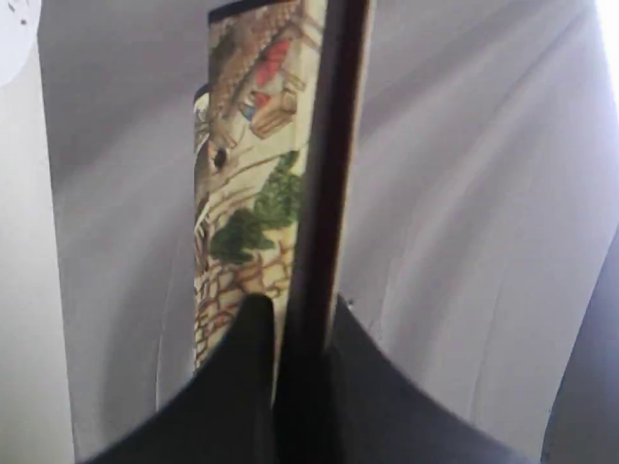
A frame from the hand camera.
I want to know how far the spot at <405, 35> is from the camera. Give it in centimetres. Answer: It's 114.5cm away.
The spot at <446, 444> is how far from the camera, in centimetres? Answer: The camera is 6.7cm from the spot at <446, 444>.
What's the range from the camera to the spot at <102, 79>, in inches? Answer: It's roughly 42.0in from the lens.
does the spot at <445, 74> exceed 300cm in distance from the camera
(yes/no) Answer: No.
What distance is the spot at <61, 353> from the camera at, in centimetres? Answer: Depth: 46.0cm.
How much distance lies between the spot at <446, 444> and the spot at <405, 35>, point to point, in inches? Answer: Best guess: 46.0in.
